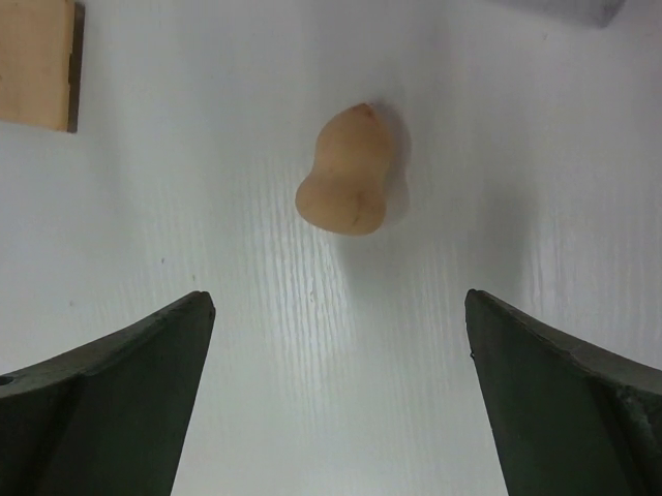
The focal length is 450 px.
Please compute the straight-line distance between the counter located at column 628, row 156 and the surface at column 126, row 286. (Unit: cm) About 25.6 cm.
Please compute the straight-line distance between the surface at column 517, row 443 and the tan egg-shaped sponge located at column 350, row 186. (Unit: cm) About 11.0 cm.
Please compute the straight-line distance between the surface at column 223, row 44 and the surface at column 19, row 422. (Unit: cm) About 19.9 cm.
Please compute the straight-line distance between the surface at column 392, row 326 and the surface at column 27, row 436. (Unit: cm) About 17.0 cm.
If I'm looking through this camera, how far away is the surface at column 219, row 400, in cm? Close to 24.8 cm.
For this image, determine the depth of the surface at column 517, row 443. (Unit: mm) That's 105 mm.
